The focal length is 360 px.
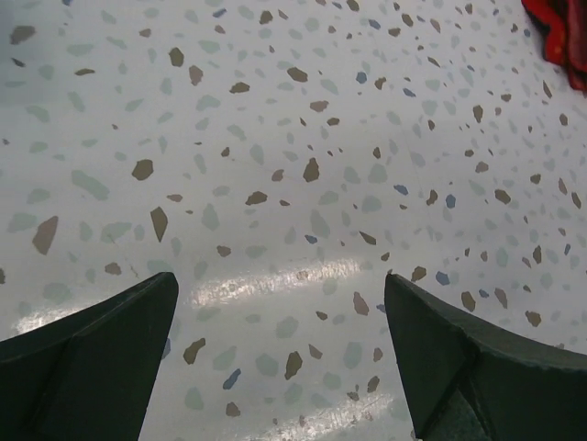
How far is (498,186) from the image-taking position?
0.385 meters

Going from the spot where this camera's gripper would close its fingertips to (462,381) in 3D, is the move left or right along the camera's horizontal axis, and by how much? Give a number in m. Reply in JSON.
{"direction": "right", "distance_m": 0.046}

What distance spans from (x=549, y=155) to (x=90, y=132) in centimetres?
48.8

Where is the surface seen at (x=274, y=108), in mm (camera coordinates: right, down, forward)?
(-23, -106, 329)

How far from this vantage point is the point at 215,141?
30.2 cm

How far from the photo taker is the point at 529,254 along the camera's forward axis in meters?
0.370

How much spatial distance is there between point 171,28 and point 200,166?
0.139 meters

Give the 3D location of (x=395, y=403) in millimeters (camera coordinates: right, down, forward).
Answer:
(76, 143, 282)

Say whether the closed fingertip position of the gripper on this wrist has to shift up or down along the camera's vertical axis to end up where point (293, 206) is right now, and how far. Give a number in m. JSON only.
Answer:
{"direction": "up", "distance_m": 0.039}

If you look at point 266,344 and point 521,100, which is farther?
point 521,100

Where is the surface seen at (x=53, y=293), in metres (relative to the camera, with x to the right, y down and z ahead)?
(-0.164, 0.046, 0.235)

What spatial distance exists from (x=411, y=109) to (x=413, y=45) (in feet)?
0.300

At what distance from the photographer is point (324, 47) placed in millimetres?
369

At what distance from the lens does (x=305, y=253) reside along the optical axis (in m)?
0.297

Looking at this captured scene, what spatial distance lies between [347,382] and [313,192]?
157 mm

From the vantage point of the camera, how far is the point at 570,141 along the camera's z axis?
44.7cm

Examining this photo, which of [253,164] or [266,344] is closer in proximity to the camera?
[266,344]

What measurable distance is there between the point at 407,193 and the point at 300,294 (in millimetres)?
148

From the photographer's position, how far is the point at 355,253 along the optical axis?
310 millimetres

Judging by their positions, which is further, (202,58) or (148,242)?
(202,58)

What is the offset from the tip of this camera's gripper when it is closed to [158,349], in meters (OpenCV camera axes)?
(-0.043, 0.021, -0.020)

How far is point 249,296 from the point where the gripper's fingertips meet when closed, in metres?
0.132

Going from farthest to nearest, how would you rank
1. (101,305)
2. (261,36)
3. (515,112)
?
(515,112) > (261,36) > (101,305)

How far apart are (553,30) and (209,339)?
570 millimetres

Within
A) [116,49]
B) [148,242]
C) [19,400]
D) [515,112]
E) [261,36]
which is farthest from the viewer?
[515,112]

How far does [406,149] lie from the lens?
1.187ft

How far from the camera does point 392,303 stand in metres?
0.139
